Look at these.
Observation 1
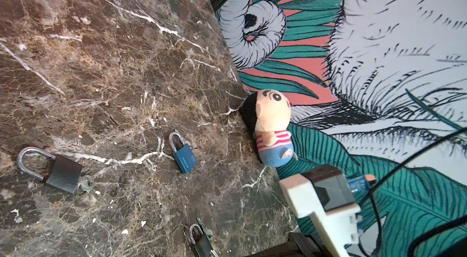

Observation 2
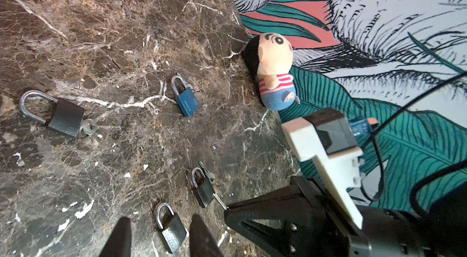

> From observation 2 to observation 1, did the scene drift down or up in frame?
down
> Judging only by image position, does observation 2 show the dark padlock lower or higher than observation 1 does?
higher
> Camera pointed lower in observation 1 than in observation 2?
no
